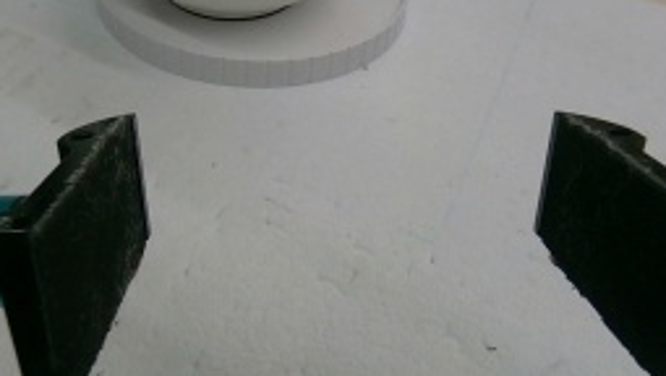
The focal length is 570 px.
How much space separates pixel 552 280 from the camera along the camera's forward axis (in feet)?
0.682

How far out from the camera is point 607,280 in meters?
0.095

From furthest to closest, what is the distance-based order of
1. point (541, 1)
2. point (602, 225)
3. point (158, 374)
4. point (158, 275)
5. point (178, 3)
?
point (541, 1) > point (178, 3) > point (158, 275) > point (158, 374) > point (602, 225)

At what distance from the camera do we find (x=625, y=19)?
33.7 cm

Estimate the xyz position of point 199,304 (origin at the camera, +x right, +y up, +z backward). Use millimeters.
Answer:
(-44, -38, -184)

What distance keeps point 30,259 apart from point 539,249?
18.7 centimetres

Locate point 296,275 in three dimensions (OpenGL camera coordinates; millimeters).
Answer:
(-13, -30, -195)

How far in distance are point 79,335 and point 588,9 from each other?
1.132ft

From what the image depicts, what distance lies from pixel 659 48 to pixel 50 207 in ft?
1.110

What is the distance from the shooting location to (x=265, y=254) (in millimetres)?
200

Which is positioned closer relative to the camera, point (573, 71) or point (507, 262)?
point (507, 262)

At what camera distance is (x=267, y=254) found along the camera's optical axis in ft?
0.656

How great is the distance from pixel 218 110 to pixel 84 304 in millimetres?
171

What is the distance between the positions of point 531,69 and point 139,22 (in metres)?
0.195

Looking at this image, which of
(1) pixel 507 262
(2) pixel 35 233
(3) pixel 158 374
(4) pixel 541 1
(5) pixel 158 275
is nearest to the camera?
(2) pixel 35 233

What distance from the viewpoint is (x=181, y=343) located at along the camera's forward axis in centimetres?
17.4

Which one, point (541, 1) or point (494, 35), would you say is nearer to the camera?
point (494, 35)

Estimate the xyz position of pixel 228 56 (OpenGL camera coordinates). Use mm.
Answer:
(-47, 59, -251)

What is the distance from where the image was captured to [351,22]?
0.282m

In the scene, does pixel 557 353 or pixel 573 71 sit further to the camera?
pixel 573 71

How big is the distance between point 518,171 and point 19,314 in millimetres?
210

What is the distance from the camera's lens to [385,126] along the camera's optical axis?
252 millimetres

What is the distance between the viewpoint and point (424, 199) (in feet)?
0.741
